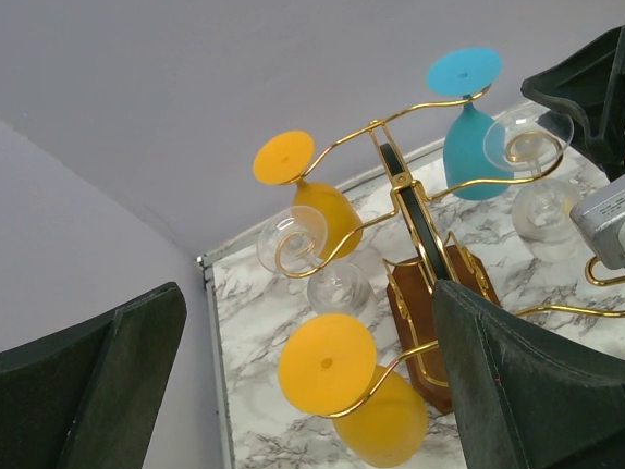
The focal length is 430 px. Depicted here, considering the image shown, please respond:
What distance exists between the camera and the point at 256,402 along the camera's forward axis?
0.62 metres

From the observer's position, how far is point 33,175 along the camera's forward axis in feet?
1.79

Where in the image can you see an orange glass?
(352, 389)

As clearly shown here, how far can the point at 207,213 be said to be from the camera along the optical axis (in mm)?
756

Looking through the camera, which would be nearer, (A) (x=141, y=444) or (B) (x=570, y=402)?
(B) (x=570, y=402)

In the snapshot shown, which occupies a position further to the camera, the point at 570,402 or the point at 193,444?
the point at 193,444

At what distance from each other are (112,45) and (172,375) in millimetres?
438

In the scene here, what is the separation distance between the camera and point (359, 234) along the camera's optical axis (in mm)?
562

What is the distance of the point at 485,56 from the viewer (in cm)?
42.7

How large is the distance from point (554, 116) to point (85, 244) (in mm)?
562

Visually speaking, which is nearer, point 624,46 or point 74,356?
point 74,356

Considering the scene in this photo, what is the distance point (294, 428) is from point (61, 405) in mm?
545

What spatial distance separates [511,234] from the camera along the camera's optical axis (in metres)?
0.59

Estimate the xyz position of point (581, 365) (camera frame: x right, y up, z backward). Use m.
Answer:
(0.047, -0.023, -0.072)

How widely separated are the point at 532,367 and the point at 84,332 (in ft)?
0.31

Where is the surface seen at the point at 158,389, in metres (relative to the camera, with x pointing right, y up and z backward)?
(-0.046, -0.046, -0.127)

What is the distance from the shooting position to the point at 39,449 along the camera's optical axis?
0.08 m

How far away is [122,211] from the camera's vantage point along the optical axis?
0.69 meters
